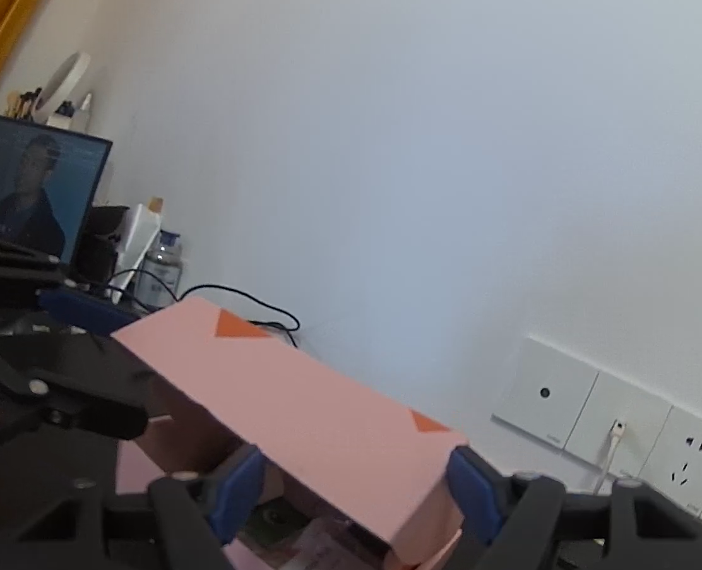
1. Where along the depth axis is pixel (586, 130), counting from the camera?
43.7 cm
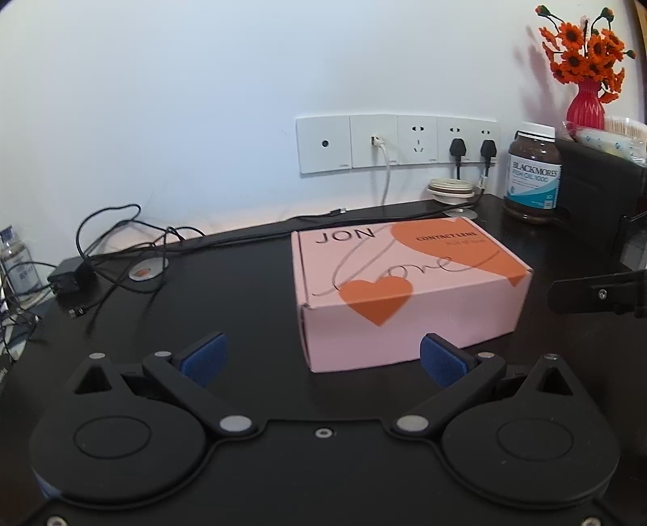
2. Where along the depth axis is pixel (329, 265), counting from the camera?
21.4 cm
